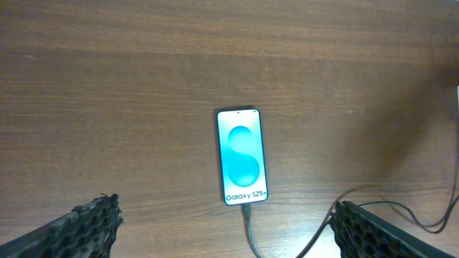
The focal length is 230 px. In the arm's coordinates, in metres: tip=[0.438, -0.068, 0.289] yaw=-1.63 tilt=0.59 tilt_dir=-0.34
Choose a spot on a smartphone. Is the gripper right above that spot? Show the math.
Smartphone: at (244, 182)
Where the gripper would land: (196, 168)
Offset right in the image ≈ 0.081 m
Offset up in the image ≈ -0.023 m
Image right, in the arm's axes = (cos(yaw), sin(yaw)) = (cos(-1.63), sin(-1.63)) = (-0.059, -0.998)
Image up, in the arm's axes = (-sin(yaw), cos(yaw)) = (0.998, -0.059)
Move = offset right × image right + offset up × image up = 0.081 × (-0.059, -0.998) + (-0.023) × (0.998, -0.059) = (-0.028, -0.079) m
Target = tip + move = (0.438, -0.068) + (-0.028, -0.079) = (0.410, -0.147) m
Length of the move = √((-0.028)² + (-0.079)²) = 0.084 m
Lined up (within 0.02 m)? 0.084 ≥ 0.02, so no
